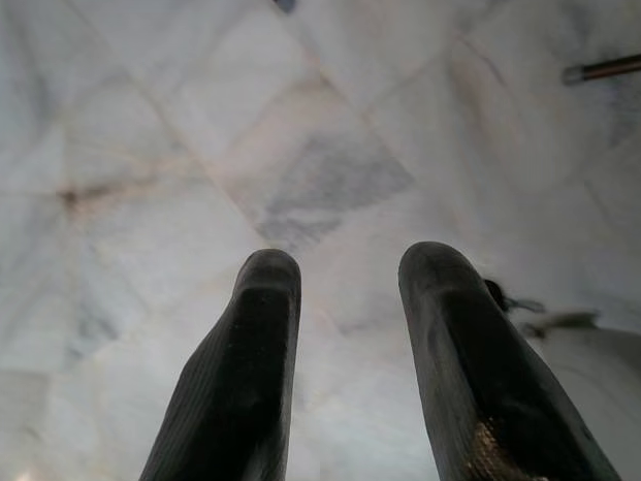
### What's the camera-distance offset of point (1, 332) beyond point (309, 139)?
About 0.105 meters.

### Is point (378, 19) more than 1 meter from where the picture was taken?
No.

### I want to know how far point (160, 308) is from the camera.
About 0.705 meters.

